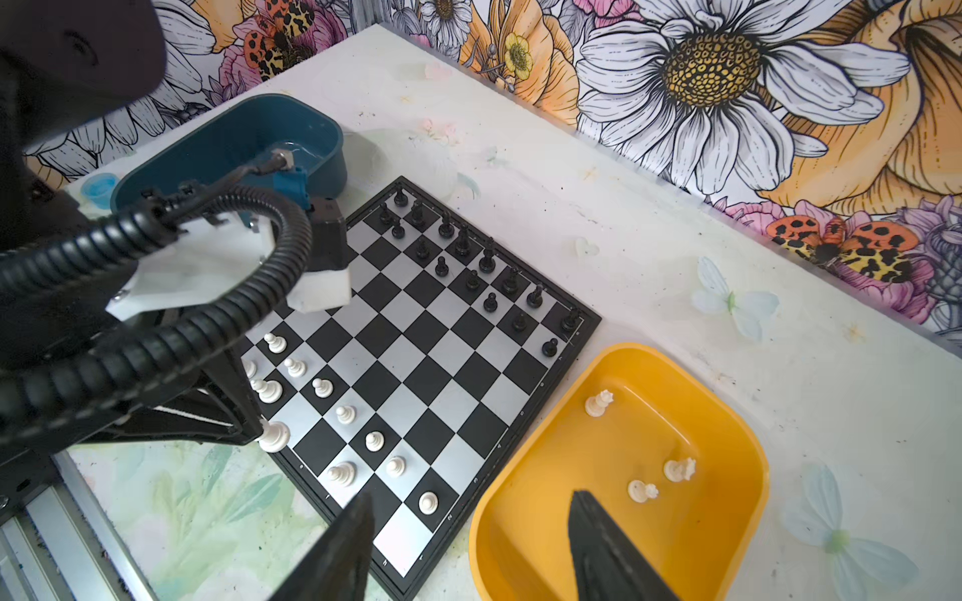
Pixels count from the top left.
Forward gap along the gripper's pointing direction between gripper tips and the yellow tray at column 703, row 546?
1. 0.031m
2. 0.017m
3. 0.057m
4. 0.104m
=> 4
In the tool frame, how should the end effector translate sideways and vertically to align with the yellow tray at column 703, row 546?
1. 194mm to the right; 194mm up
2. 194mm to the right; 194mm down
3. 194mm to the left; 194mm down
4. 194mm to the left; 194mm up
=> 2
